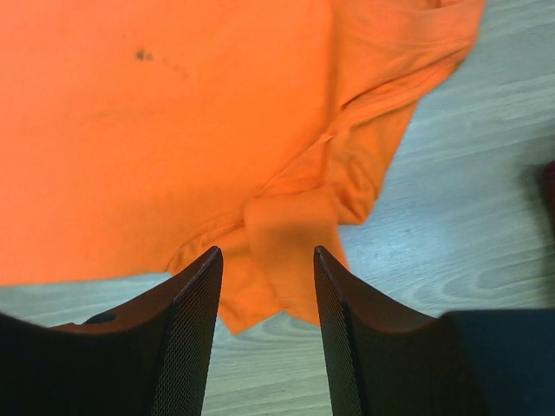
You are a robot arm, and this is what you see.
**Question:** Camera distance of pixel column 277, row 177? Give it in m.
**Answer:** 0.222

**Question:** Depth reading at pixel column 129, row 220? Give it in m.
**Answer:** 0.231

**Question:** Distance of pixel column 390, row 275 from the lens? Give it in m.
**Answer:** 0.234

**Question:** Find the real distance, not the image one, between pixel column 129, row 220 and pixel column 212, row 270. Give it in m.
**Answer:** 0.131

**Question:** What is the depth value of pixel column 100, row 282? Give it in m.
**Answer:** 0.238

